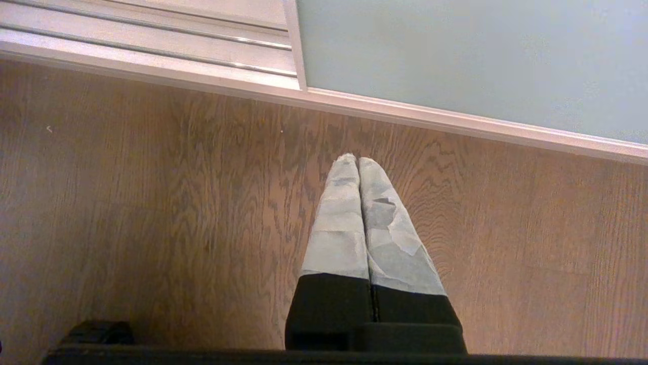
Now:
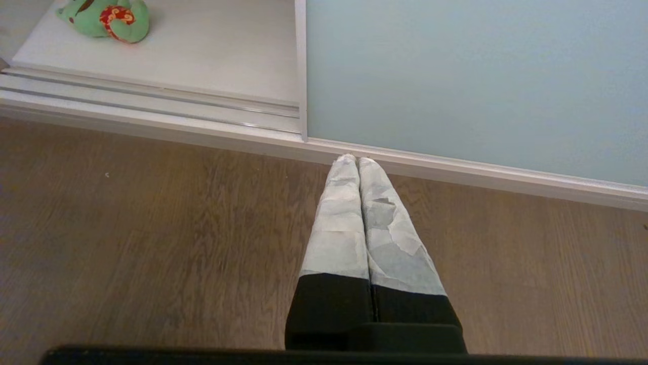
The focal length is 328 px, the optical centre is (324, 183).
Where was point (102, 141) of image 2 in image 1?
[30, 79]
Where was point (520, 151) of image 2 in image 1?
[613, 123]
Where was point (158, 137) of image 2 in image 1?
[105, 73]
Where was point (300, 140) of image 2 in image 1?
[298, 87]
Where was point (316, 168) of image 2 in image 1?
[320, 117]
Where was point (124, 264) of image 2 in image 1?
[96, 243]
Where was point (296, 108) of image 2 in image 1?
[287, 34]
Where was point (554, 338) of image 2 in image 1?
[578, 325]
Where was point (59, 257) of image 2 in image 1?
[19, 235]
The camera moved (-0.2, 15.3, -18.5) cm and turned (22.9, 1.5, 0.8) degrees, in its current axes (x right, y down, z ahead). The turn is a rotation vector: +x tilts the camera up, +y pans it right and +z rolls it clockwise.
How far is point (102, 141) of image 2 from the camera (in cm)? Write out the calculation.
In image 1: (30, 79)
Lens distortion: small
Corrected for the turn = (30, 79) rotated by (-22.9, -1.5, -0.8) degrees = (26, 217)
Disparity in x = 26 - 102 = -76 px
Pixels from centre = 26 - 324 = -298 px
Depth = (focal length * move right - pixels from centre * move ahead) / disparity = (328 * (-0.2) - (-298) * (-18.5)) / (-76) = (-65.6 - 5513) / (-76) = -5578.6 / (-76) = 73.4 cm
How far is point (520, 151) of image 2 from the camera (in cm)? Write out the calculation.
In image 1: (613, 123)
Lens distortion: small
Corrected for the turn = (613, 123) rotated by (-22.9, -1.5, -0.8) degrees = (600, 252)
Disparity in y = 252 - 151 = 101 px
Pixels from centre = 252 - 183 = 69 px
Depth = (focal length * move down - pixels from centre * move ahead) / disparity = (328 * 15.3 - 69 * (-18.5)) / 101 = (5018.4 - (-1276.5)) / 101 = 6294.9 / 101 = 62.3 cm
